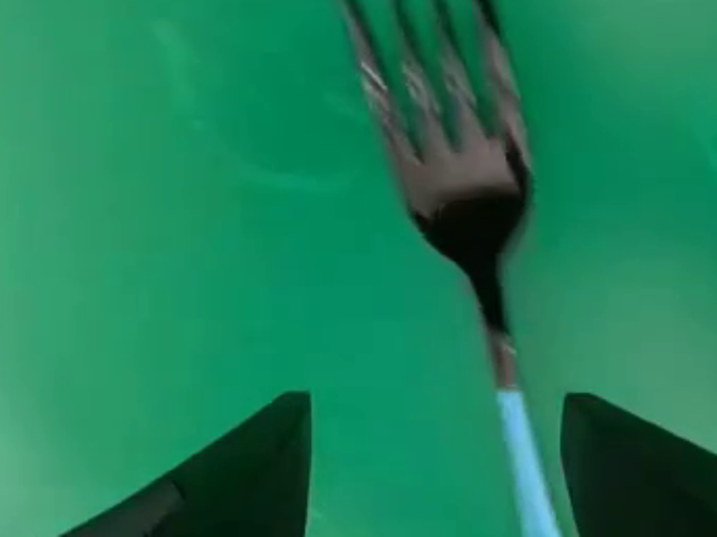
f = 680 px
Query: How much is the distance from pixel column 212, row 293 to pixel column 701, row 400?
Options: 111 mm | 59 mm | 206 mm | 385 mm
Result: 111 mm
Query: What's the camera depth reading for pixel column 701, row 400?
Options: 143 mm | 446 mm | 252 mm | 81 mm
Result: 143 mm
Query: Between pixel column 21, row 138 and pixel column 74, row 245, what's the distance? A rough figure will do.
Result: 25 mm.
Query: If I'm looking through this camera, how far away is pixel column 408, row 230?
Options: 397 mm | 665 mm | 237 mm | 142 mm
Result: 142 mm
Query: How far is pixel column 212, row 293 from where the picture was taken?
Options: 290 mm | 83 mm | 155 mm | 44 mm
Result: 155 mm
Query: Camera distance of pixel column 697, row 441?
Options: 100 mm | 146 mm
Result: 146 mm
